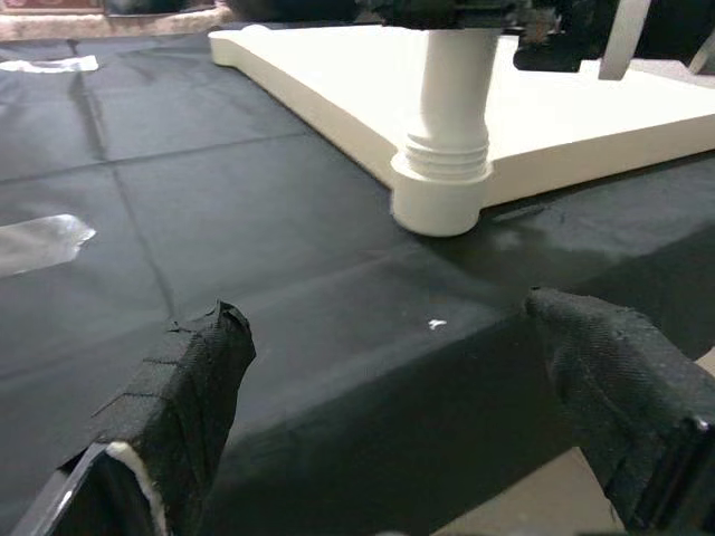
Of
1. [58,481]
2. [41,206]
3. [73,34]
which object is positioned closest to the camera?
[58,481]

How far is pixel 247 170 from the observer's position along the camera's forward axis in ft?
1.13

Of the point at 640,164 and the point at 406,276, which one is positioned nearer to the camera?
the point at 406,276

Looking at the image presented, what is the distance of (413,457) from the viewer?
0.657ft

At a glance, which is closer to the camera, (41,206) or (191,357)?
(191,357)

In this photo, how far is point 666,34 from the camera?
0.17 m

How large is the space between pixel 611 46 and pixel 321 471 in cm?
19.7

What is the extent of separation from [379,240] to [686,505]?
215 millimetres

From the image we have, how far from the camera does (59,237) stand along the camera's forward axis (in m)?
0.26

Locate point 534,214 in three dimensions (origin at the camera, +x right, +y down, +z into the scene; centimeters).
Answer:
(11.3, -3.6, 29.2)

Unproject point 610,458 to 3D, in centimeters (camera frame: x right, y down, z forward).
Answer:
(4.1, 3.1, 7.4)

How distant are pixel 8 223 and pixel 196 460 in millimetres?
275

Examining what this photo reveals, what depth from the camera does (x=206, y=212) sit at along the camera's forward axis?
0.29 m

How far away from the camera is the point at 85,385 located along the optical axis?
176mm

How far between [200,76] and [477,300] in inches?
19.79

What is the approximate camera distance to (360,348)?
19.7 centimetres

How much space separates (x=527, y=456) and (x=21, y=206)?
1.127ft

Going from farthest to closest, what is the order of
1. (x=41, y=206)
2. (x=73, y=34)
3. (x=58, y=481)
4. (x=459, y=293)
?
(x=73, y=34)
(x=41, y=206)
(x=459, y=293)
(x=58, y=481)

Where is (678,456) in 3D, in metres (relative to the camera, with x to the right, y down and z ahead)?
(0.042, 0.025, 0.060)

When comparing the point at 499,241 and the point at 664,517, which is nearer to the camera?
the point at 664,517

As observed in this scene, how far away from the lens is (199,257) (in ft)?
0.82

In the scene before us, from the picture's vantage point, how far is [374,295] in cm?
22.7

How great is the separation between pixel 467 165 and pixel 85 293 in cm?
20.7
